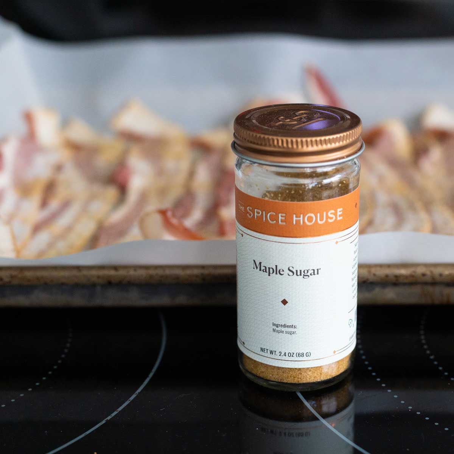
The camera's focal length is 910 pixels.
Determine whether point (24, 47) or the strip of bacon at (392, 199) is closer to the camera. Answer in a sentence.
The strip of bacon at (392, 199) is in front.
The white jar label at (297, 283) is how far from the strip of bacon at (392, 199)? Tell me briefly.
Looks like 7.5 inches.
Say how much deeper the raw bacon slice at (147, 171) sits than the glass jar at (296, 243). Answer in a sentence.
Depth difference is 9.0 inches.
